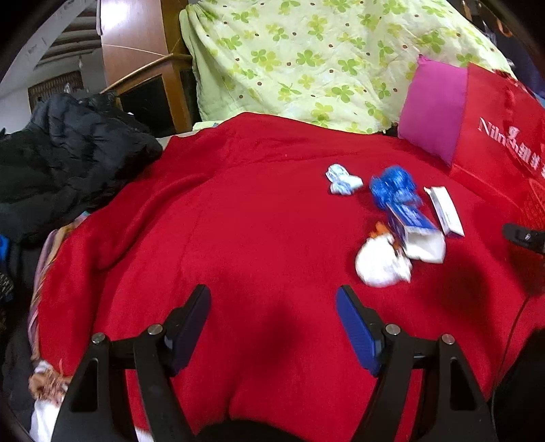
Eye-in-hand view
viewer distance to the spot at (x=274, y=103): 29.3 in
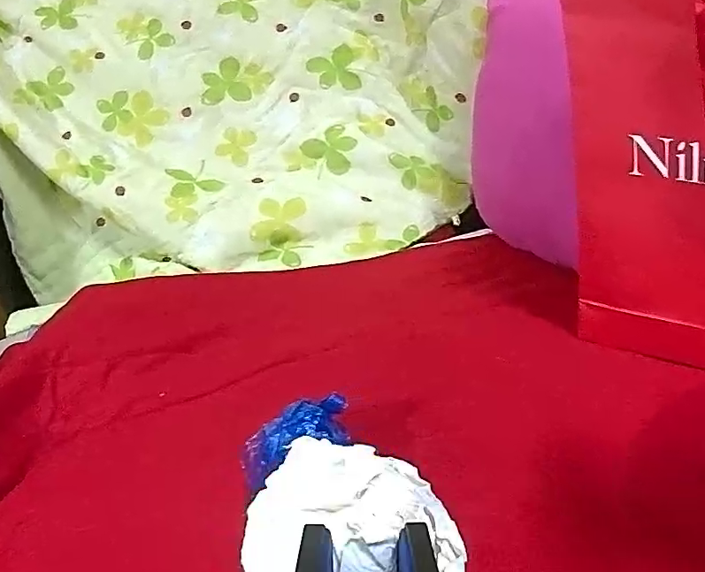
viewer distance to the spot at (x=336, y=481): 4.7 in
